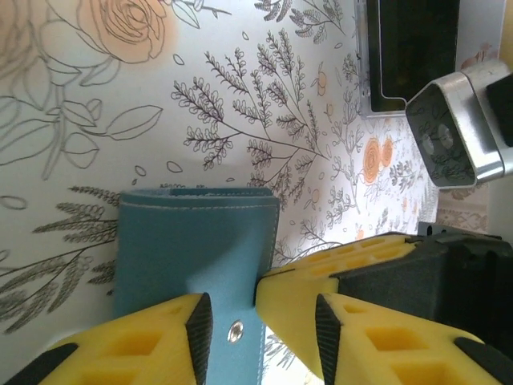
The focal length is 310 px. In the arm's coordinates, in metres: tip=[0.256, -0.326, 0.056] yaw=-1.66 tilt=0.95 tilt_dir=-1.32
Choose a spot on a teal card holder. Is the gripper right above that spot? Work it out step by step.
Teal card holder: at (189, 240)
Going straight down, the gripper lands at: (212, 286)
Error right in the image ~ -0.009 m
Error up in the image ~ 0.019 m
Image right, in the arm's axes = (cos(yaw), sin(yaw)) = (cos(-1.66), sin(-1.66)) = (-0.089, -0.996)
Image up, in the arm's axes = (-sin(yaw), cos(yaw)) = (0.996, -0.089)
Move = error right * image right + error up * image up = -0.009 * (-0.089, -0.996) + 0.019 * (0.996, -0.089) = (0.020, 0.007) m
Goal = tip + move = (0.256, -0.326) + (0.020, 0.007) = (0.276, -0.319) m
Distance to move = sqrt(0.020**2 + 0.007**2) = 0.021 m
Lined up (within 0.02 m)? 0.021 >= 0.02, so no
